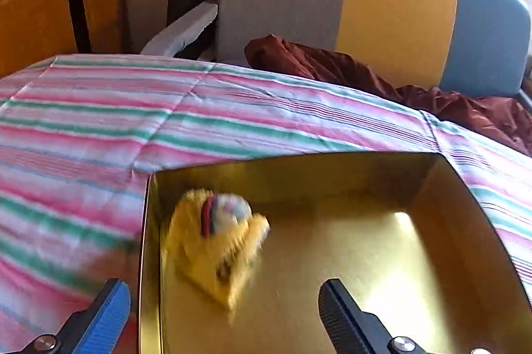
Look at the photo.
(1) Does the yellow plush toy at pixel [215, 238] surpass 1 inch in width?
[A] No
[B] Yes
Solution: B
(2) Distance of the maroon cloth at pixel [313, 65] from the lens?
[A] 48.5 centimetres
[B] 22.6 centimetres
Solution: A
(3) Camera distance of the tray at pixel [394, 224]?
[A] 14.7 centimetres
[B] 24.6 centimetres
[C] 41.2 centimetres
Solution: B
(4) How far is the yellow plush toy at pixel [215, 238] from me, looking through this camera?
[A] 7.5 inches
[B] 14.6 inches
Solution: A
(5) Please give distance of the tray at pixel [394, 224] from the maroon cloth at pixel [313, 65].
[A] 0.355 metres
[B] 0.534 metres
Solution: A
